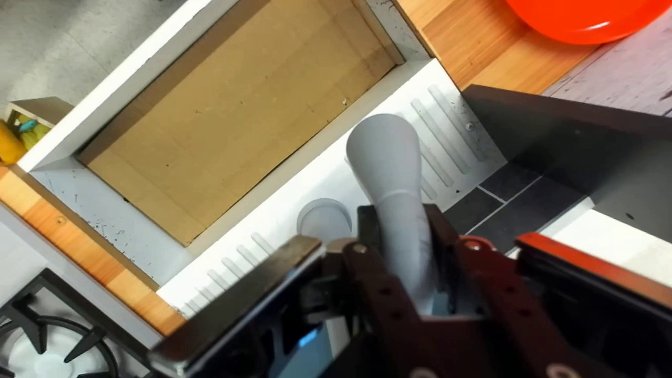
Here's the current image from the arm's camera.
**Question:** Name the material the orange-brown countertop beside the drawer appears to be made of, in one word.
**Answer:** Wood

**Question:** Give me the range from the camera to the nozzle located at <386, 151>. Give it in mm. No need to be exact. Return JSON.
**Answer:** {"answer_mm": 171}

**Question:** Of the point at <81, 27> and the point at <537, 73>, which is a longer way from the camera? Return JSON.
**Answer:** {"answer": "point at <81, 27>"}

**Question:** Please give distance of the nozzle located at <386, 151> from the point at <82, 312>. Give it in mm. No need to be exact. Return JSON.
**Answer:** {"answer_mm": 322}

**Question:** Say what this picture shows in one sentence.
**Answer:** A dark gripper and a smooth grey rounded object are seen from above, over an open, empty drawer in a kitchen-like setting.

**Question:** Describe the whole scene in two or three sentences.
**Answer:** An open drawer with a white front and a plain brown base sits at an angle across the view, next to wood-look surfaces. A dark gripper reaches in from the bottom, with a long grey rounded object in front of it. Part of a stove burner shows at the lower left and a bright red-orange dish is at the upper right.

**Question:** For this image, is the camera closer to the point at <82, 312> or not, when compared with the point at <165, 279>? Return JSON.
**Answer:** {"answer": true}

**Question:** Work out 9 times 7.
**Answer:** It's 63.

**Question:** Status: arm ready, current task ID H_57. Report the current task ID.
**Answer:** The current task ID is H_57.

